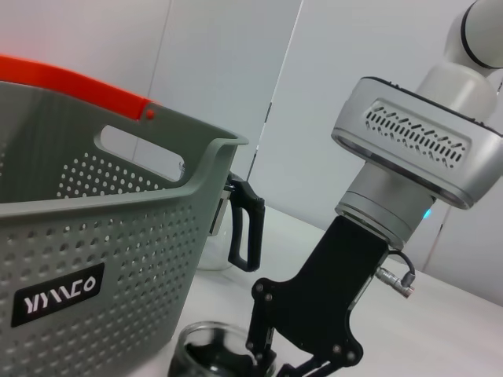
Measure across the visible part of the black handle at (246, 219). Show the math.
Physical size ≈ 11.0 cm
Opposite edges: (246, 181), (246, 271)
Size in pixels = 271 - 181 = 90 px
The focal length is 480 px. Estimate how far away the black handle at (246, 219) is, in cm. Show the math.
Depth = focal length * physical size / size in pixels = 480 * 11.0 / 90 = 58.7 cm
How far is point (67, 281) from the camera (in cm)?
26.3
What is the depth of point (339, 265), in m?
0.332
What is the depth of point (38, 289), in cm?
24.8
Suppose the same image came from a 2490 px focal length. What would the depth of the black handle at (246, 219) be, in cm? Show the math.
Depth = focal length * physical size / size in pixels = 2490 * 11.0 / 90 = 304.3 cm
